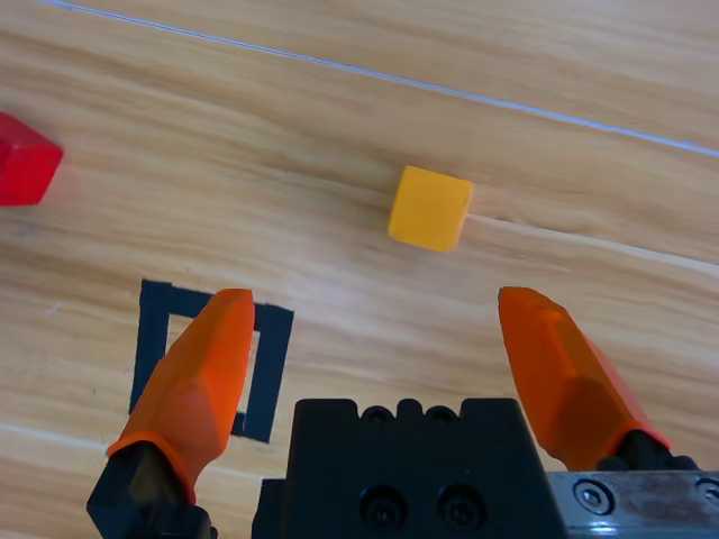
What distance separates the spot at (393, 384) from the camera (millimeters)?

302 millimeters

What distance separates the spot at (413, 20) from the camera (millimeters)?

250 millimeters

What distance separates the spot at (557, 23) from the camera (millimeters)?

249 millimeters

What distance separates the spot at (236, 126) from the camera (millimeters)?

266 millimeters

What distance separates the spot at (182, 384) from the camera (millimeters)?

97 millimeters

What distance separates the spot at (140, 138) from the camera (millimeters)?

269 millimeters

If I'm looking through this camera, how far away is the spot at (30, 171) (millimeters)?

254 millimeters

